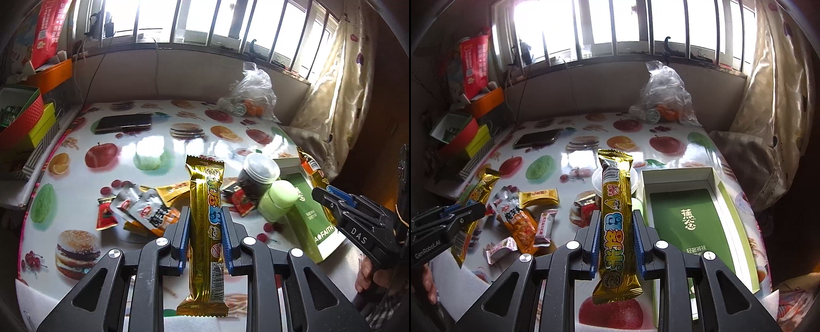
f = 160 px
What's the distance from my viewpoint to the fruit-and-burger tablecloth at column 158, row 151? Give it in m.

0.336 m

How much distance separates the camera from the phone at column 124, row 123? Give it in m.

0.376 m

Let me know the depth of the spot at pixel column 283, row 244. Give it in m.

0.231 m

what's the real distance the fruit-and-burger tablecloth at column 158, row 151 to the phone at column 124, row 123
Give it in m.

0.151 m

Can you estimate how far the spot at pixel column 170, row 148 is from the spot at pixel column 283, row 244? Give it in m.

0.310 m

